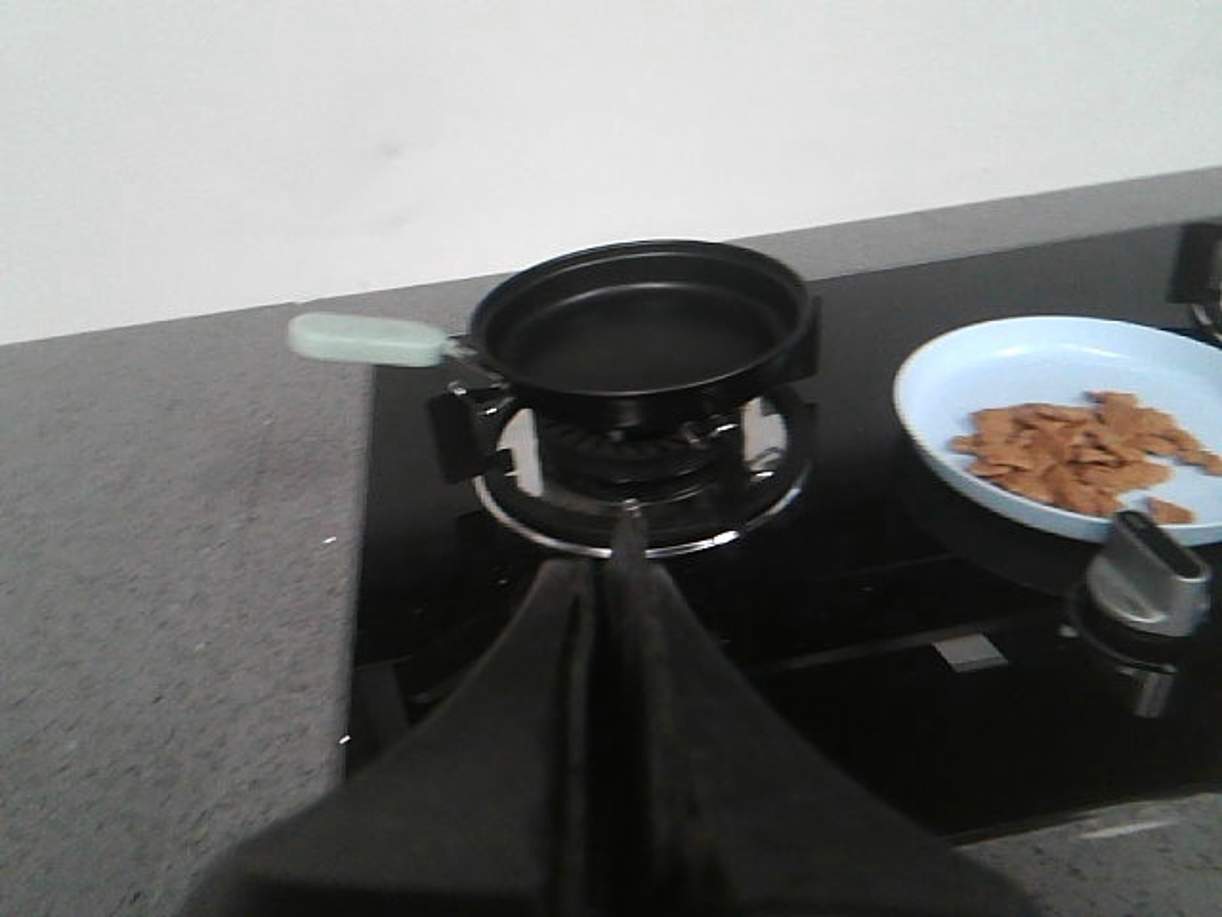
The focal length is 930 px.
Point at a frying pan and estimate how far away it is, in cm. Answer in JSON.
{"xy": [634, 335], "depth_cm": 49.1}
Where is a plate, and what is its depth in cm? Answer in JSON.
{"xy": [1041, 358], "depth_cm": 52.9}
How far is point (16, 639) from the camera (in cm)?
42.4
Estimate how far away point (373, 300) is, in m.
0.70
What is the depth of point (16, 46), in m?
0.58
